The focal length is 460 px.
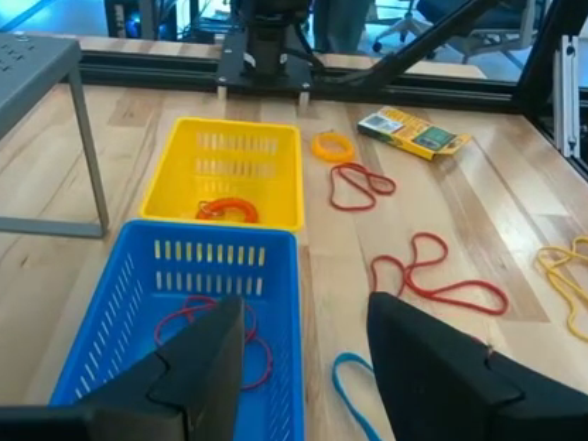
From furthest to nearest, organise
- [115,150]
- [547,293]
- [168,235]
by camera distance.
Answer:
[115,150] > [547,293] > [168,235]

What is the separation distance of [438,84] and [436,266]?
370mm

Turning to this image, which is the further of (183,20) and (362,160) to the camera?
(183,20)

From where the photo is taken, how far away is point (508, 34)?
8.142 ft

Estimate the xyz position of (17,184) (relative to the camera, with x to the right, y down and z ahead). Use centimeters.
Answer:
(-25.6, -3.3, 40.9)

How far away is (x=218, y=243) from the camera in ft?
1.00

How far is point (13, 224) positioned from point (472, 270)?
1.249 feet

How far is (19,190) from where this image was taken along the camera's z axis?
40.2 cm

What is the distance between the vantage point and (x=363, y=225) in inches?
16.33

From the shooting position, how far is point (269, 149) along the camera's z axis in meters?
0.43

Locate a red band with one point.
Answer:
[252, 337]

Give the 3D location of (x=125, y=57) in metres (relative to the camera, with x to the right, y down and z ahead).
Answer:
(-0.236, -0.227, 0.630)

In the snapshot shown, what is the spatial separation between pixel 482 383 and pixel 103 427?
0.170 ft

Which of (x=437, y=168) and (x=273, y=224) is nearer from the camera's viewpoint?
(x=273, y=224)

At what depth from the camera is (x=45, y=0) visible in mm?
3628

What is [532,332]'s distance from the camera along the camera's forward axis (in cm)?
33.7

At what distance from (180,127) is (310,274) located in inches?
7.06

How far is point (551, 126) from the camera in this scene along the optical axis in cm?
61.6
